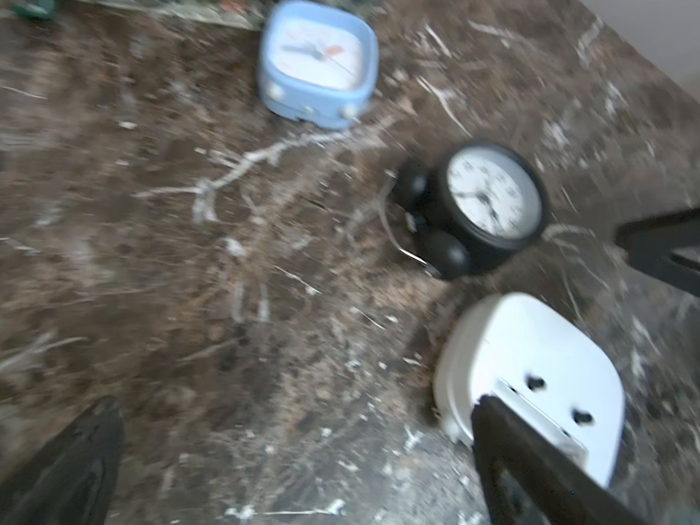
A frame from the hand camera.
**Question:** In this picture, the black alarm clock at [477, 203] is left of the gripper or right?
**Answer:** right

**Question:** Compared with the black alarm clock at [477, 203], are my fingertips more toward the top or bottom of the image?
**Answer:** bottom

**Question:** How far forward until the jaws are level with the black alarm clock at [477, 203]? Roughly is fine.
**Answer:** approx. 6 inches

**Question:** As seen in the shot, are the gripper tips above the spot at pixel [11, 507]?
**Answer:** yes

